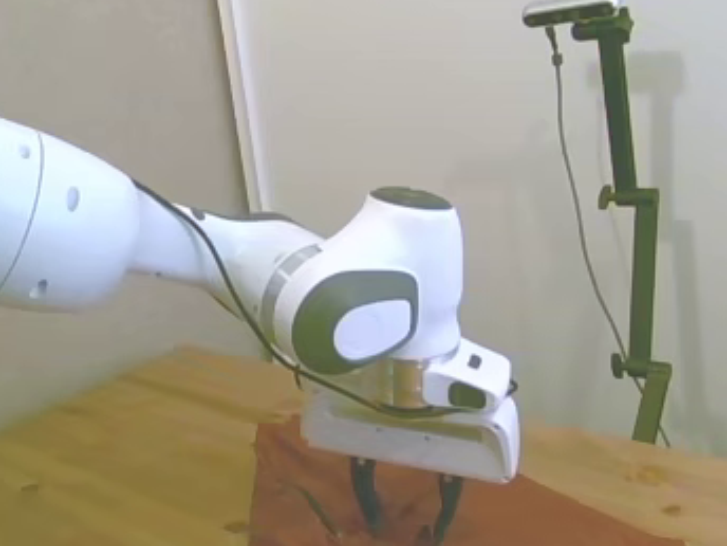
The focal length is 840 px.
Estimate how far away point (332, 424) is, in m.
0.773
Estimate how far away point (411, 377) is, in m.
0.697
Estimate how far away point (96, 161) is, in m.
0.512
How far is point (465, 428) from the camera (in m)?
0.726
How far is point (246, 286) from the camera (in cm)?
68.0
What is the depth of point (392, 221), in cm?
65.2
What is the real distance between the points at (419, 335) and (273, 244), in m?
0.139
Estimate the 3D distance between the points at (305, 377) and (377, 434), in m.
0.084
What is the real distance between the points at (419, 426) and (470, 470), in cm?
5.8
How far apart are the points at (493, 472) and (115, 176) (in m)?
0.421
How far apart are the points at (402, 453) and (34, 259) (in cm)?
40.6
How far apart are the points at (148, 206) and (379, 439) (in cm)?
30.4
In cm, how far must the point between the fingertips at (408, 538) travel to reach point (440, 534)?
4.1
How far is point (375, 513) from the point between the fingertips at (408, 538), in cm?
4.4
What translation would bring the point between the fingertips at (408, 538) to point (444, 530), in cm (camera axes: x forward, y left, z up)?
-3.2, -2.9, 1.9
